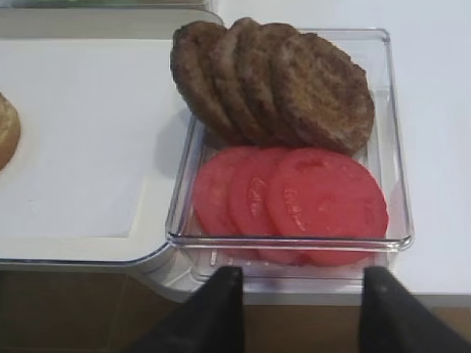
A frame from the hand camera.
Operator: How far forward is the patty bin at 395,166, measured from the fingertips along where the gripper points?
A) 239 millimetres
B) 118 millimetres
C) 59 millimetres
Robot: A
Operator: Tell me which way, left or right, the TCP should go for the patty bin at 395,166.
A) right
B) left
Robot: A
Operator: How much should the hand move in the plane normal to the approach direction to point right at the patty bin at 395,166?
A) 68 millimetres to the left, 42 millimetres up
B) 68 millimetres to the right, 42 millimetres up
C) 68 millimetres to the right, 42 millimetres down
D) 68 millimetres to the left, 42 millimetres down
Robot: C
